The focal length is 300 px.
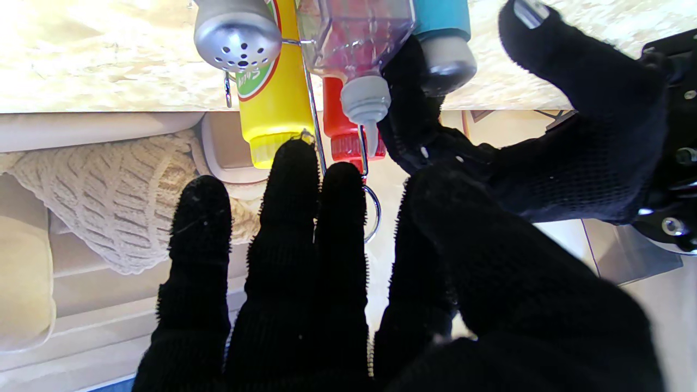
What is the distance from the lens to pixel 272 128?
169mm

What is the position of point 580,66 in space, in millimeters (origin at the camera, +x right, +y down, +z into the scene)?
(90, -47, 107)

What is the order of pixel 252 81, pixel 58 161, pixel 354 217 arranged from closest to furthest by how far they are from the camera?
1. pixel 354 217
2. pixel 252 81
3. pixel 58 161

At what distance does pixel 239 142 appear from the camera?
0.43 meters

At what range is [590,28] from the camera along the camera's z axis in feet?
1.15

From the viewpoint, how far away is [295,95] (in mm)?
171

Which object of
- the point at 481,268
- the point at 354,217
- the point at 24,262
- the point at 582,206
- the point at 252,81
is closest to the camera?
the point at 481,268

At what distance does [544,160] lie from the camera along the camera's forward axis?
0.13 metres

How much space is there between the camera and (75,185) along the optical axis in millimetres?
333

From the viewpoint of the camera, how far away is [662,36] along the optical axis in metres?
0.40

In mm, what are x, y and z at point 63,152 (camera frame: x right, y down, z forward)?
(-319, -50, 346)

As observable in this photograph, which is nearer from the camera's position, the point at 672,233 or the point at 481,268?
the point at 481,268

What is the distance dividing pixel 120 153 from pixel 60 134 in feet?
0.22

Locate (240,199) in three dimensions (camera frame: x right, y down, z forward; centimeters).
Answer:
(-13.3, 0.7, 41.9)

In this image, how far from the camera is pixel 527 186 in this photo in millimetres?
136

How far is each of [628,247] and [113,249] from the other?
109.1 centimetres

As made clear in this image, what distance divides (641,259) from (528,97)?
1.894 feet

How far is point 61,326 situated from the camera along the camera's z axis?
298 millimetres

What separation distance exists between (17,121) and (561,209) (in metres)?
0.52

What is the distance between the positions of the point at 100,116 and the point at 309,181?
411 millimetres

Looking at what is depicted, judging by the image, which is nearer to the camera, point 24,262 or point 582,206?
point 582,206

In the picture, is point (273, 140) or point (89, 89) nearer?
point (273, 140)

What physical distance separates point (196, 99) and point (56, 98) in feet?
0.47
